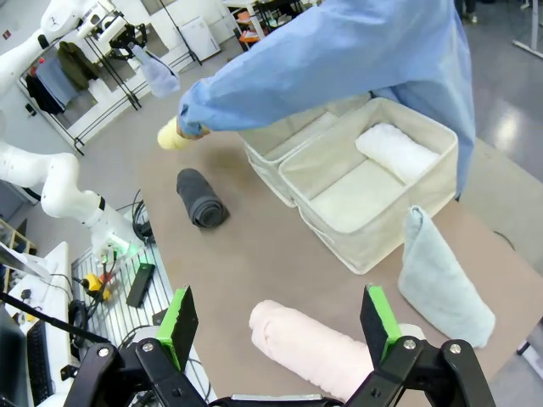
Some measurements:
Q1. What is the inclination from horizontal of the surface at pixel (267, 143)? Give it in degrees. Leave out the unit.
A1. 87

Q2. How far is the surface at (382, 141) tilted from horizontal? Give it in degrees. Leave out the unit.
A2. 6

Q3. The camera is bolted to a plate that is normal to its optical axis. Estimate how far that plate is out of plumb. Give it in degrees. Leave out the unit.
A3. 47

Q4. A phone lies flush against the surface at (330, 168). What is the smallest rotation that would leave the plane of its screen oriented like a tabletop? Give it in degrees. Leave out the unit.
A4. 87

